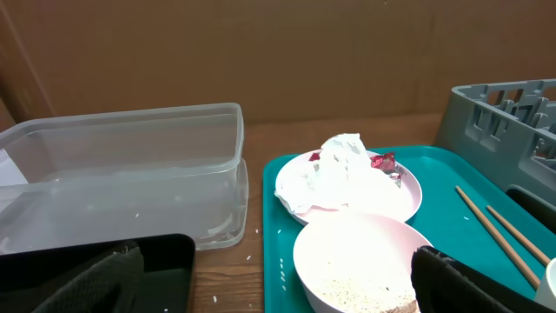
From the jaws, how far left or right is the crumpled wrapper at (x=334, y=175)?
73 millimetres right
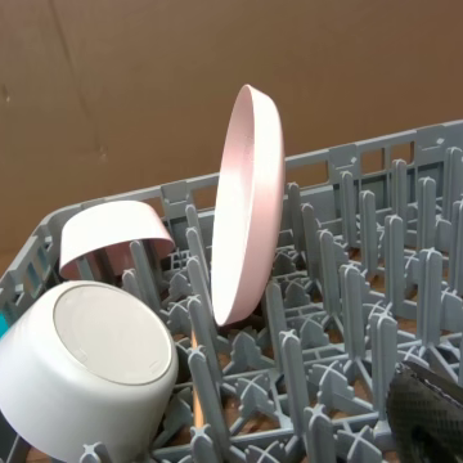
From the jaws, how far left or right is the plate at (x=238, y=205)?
45 millimetres right
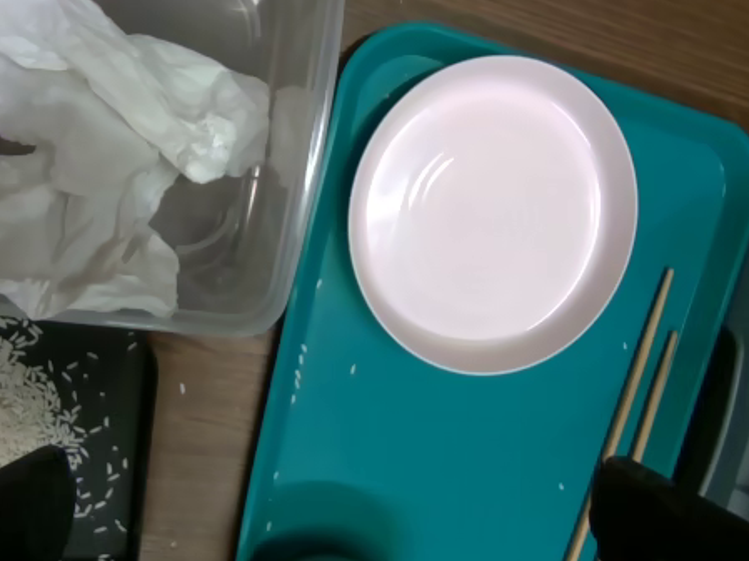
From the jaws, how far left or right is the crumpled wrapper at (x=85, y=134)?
107 millimetres left
